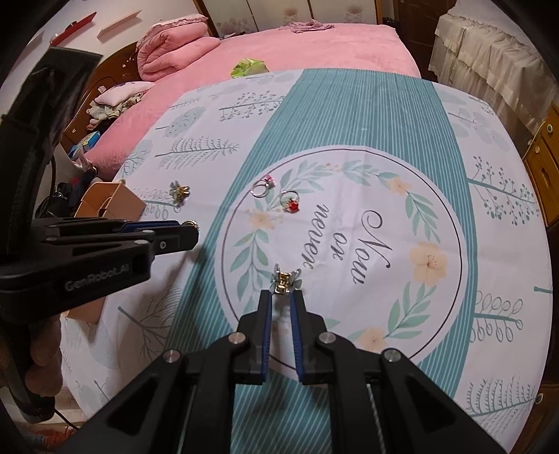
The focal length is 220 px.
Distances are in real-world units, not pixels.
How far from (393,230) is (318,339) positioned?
0.107 metres

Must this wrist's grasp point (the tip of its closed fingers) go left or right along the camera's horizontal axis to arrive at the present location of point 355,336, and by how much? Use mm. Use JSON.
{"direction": "right", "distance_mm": 48}

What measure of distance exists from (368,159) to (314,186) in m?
0.060

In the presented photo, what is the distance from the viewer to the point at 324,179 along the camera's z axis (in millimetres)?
178

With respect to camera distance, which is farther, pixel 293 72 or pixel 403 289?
pixel 293 72

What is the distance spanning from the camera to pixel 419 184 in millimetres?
154

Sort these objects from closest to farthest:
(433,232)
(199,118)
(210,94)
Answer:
(433,232), (199,118), (210,94)

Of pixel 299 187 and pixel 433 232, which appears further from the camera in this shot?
pixel 299 187

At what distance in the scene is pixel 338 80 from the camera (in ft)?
0.835

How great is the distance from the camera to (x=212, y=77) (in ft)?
2.401

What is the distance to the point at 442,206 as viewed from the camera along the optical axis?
14.1 cm

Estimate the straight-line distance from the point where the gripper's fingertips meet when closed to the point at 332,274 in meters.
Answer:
0.040

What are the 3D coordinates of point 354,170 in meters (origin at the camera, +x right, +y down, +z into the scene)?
(0.066, -0.062, 0.175)

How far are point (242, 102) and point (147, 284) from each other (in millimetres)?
286

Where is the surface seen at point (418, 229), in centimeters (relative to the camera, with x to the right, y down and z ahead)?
(10.6, -0.9, 14.0)

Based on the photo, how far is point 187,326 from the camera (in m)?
0.152

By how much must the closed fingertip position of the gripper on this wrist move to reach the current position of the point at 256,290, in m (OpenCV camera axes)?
(-0.018, 0.000, 0.022)

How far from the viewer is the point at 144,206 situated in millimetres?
227

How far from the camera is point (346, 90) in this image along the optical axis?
235 millimetres

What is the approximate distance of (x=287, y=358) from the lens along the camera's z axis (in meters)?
0.127

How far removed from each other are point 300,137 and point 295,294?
16.8 centimetres

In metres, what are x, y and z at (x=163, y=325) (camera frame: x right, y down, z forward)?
(-0.102, 0.074, 0.156)

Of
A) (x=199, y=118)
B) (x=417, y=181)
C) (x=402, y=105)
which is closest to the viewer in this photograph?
(x=417, y=181)

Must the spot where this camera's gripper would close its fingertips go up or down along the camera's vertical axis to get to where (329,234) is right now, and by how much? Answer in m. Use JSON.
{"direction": "up", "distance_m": 0.041}

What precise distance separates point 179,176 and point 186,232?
121 millimetres
